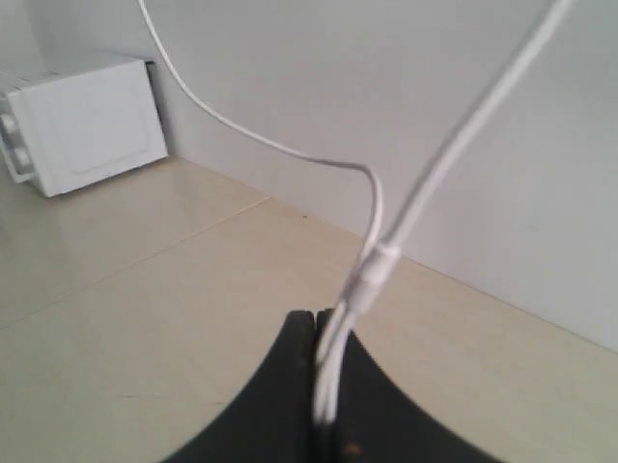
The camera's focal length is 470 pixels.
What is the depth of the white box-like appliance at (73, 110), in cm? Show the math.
True size ≈ 26.0 cm
Endpoints: (63, 69), (91, 182)
Size in the image = √((91 - 63)² + (182 - 69)²) = 116 px
Depth = focal length × true size / size in the image = 470 × 26.0 / 116 = 105.3 cm
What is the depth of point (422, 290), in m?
0.674
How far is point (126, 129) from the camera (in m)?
1.143
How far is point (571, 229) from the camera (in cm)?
52.9
